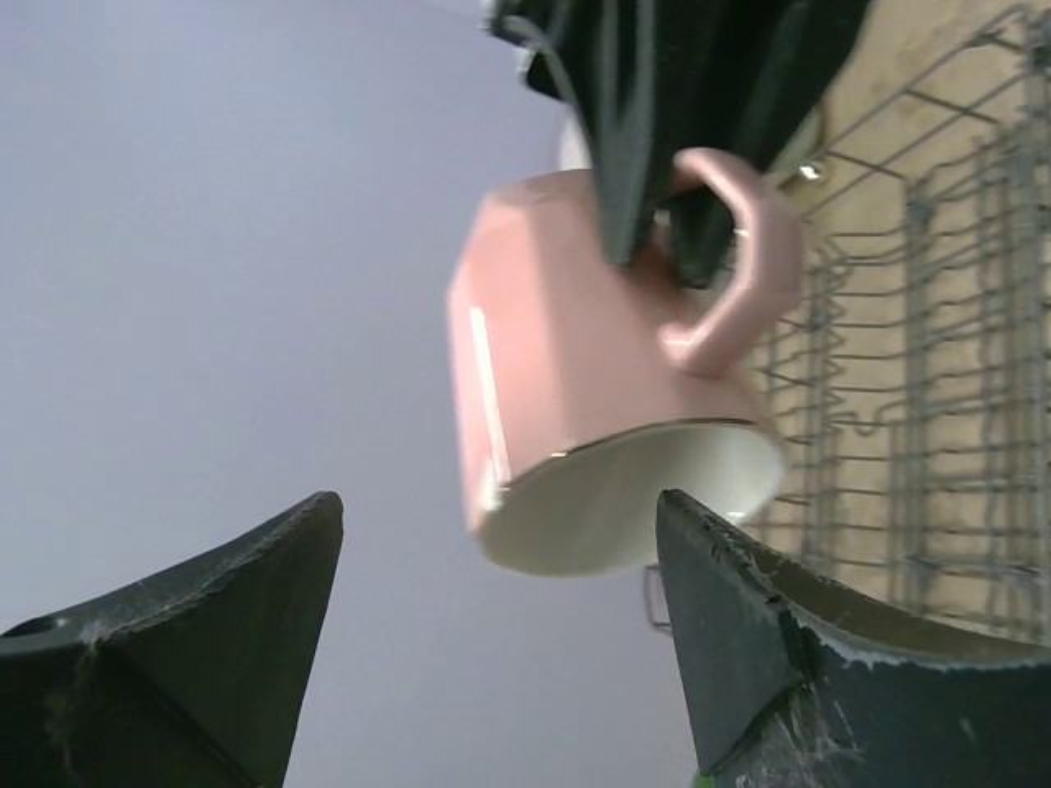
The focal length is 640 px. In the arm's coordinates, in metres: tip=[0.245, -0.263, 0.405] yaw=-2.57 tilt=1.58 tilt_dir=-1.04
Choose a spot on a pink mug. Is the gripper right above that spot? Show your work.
Pink mug: at (603, 389)
Where the gripper would land: (498, 506)
Gap right in the picture ≈ 0.031 m
Gap up in the picture ≈ 0.013 m
Picture right, in the arm's axes = (cos(yaw), sin(yaw)) = (cos(-2.57), sin(-2.57)) = (-0.841, -0.541)
Picture up, in the arm's axes = (-sin(yaw), cos(yaw)) = (0.541, -0.841)
Move = gap right · picture right + gap up · picture up = 0.031 · (-0.841, -0.541) + 0.013 · (0.541, -0.841) = (-0.019, -0.028) m
Target = tip + move = (0.245, -0.263) + (-0.019, -0.028) = (0.226, -0.291) m
Length of the move = √((-0.019)² + (-0.028)²) = 0.034 m
Lined up (within 0.02 m)? 0.034 ≥ 0.02, so no
